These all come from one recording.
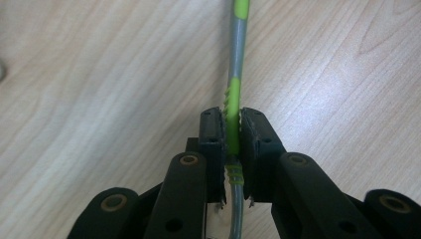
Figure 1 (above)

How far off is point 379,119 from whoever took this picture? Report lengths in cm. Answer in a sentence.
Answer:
The image puts point 379,119 at a depth of 12.5 cm.
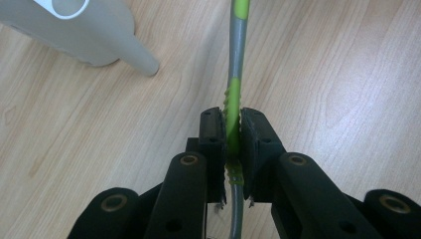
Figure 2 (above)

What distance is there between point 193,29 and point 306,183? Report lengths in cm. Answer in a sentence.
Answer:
A straight line from point 193,29 to point 306,183 would be 17.8 cm long.
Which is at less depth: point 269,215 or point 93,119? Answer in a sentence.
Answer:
Of point 269,215 and point 93,119, the one in front from the camera's view is point 269,215.
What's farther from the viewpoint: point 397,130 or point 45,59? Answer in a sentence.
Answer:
Between point 397,130 and point 45,59, the one lying at greater depth is point 45,59.
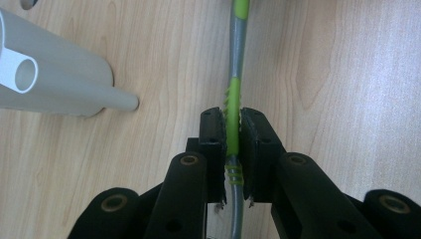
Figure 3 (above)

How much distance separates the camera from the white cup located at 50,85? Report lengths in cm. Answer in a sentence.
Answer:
The white cup located at 50,85 appears at a camera distance of 13.2 cm.
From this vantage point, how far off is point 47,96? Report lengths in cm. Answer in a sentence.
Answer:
Point 47,96 lies at roughly 13.7 cm from the camera.
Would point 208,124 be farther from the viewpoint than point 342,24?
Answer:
No.
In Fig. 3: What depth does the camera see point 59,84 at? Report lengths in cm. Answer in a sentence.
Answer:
In camera coordinates, point 59,84 has a depth of 13.8 cm.
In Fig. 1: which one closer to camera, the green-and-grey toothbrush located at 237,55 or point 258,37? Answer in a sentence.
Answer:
Between the green-and-grey toothbrush located at 237,55 and point 258,37, the one more in the foreground is the green-and-grey toothbrush located at 237,55.
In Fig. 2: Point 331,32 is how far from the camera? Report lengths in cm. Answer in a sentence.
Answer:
Looking through the camera, point 331,32 is about 17.8 cm away.
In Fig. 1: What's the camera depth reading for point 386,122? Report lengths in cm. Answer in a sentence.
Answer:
As far as I can tell, point 386,122 is 12.5 cm from the camera.
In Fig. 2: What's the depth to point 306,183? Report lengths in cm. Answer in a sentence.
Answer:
In camera coordinates, point 306,183 has a depth of 6.2 cm.
